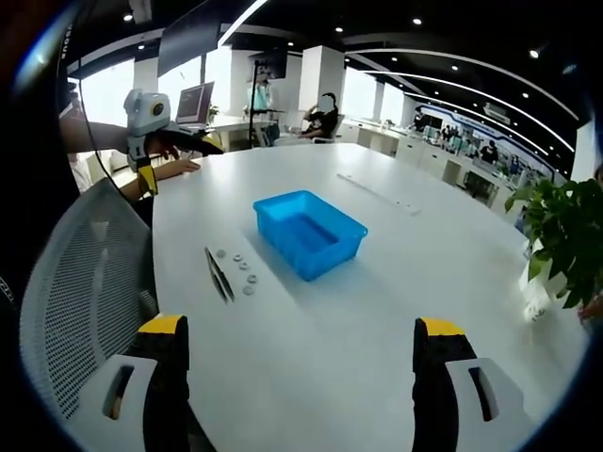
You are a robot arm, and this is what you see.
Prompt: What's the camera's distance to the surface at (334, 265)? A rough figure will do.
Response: 291 mm

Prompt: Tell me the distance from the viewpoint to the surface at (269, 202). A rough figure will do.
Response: 355 mm

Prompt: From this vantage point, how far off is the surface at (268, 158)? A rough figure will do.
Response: 759 mm

